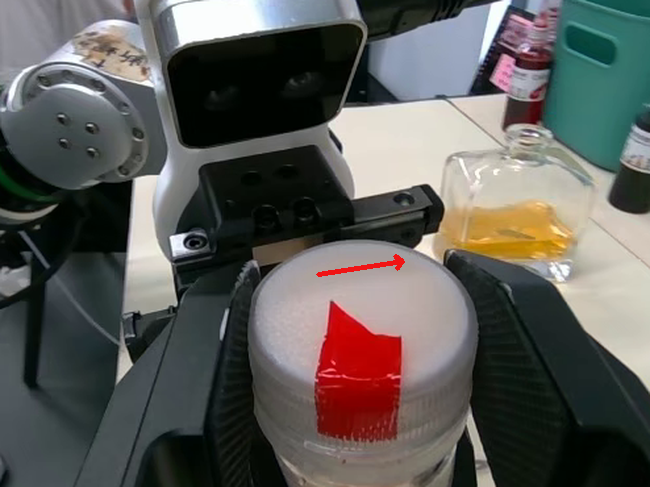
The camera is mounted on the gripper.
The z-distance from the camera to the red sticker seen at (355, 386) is 69mm.
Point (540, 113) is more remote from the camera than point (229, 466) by 530mm.
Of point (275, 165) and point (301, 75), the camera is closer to point (301, 75).
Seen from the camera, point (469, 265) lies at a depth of 87mm.
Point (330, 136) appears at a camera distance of 145mm.
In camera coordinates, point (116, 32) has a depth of 204mm.
